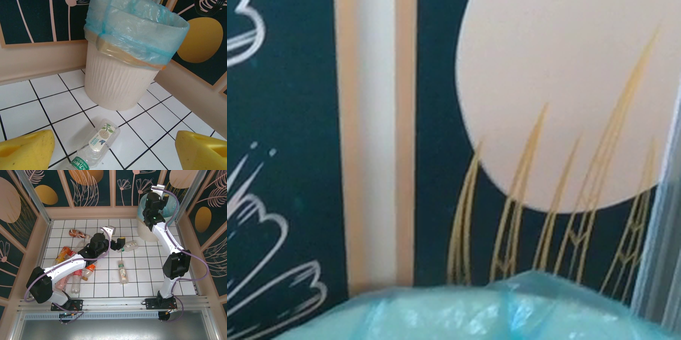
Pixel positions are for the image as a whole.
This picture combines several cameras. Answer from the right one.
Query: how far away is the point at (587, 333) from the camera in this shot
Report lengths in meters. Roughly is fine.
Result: 0.27 meters
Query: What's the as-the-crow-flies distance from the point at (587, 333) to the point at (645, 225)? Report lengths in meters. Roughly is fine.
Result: 0.23 meters
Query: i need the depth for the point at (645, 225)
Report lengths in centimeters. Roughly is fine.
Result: 48 centimeters
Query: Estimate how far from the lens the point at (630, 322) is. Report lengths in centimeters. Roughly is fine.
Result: 27 centimeters
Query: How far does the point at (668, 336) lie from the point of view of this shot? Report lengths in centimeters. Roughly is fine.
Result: 26 centimeters
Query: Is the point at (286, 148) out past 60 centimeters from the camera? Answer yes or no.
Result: No
